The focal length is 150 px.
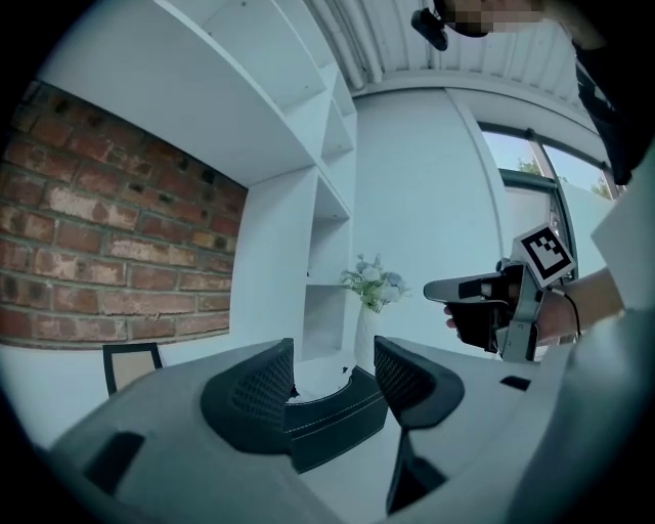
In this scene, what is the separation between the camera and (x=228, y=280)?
16.76 inches

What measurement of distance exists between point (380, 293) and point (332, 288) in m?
0.207

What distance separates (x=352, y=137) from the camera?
0.603 m

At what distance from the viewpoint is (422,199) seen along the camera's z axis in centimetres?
67.5

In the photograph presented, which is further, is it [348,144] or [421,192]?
[421,192]

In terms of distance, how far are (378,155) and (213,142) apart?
33.22 inches

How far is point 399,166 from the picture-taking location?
0.727 meters

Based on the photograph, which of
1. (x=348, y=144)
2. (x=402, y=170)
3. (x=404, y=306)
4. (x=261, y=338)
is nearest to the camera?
(x=261, y=338)

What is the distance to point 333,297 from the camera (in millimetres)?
519

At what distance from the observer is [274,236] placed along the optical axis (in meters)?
0.322

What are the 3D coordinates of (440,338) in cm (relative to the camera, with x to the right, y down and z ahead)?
(50.9, 35.1, 58.5)

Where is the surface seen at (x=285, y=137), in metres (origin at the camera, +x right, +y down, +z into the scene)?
(-0.084, -0.232, 0.235)

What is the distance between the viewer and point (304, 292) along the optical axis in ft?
0.940

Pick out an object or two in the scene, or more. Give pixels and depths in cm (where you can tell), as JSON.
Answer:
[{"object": "box", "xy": [342, 420]}, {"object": "tissue", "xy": [318, 381], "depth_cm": 19.0}]

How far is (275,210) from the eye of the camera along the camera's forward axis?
0.332 metres

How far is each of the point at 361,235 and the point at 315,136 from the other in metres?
0.518

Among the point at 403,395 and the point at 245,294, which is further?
the point at 245,294

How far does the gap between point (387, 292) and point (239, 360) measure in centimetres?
33.5
